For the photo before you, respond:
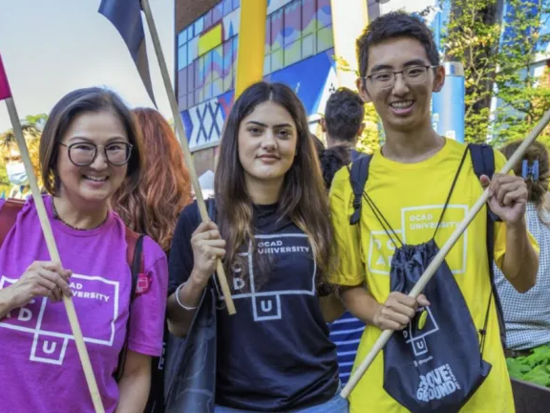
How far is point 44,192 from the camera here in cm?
244

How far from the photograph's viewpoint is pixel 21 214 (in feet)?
7.24

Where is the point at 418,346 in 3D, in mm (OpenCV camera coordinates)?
(374, 364, 2219)

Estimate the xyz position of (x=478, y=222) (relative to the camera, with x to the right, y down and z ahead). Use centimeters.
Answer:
(56, 4, 234)

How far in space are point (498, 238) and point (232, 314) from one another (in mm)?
779

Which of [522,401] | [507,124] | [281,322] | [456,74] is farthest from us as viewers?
[507,124]

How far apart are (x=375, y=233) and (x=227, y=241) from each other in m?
0.43

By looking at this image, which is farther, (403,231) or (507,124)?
(507,124)

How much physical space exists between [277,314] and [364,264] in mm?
289

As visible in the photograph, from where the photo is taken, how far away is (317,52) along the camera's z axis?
22747mm

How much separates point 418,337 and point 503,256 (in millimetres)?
371

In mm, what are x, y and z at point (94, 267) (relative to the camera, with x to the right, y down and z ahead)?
(-466, 156, 2175)

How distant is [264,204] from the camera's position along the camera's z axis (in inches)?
103

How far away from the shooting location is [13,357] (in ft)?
6.83

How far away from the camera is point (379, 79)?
2434 mm

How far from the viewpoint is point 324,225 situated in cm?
250

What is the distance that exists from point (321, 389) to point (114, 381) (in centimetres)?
61

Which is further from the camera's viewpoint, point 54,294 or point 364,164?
point 364,164

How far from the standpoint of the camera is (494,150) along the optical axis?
2.45 meters

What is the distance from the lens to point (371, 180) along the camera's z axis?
2448mm

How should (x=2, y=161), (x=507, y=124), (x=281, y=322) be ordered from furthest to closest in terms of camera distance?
1. (x=507, y=124)
2. (x=2, y=161)
3. (x=281, y=322)

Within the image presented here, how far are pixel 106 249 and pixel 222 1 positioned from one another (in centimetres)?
2878

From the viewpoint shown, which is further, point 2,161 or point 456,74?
point 456,74
